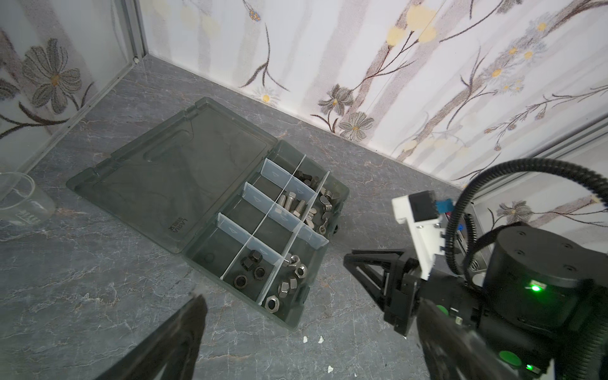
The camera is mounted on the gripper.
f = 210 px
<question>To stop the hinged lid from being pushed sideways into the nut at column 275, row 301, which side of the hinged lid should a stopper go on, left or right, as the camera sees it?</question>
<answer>Right</answer>
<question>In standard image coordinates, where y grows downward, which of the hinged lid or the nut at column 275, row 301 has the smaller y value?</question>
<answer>The hinged lid</answer>
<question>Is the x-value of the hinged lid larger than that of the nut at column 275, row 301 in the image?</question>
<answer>No</answer>
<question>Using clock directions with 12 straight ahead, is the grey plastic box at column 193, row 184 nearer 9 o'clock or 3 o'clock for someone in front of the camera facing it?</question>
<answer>3 o'clock</answer>
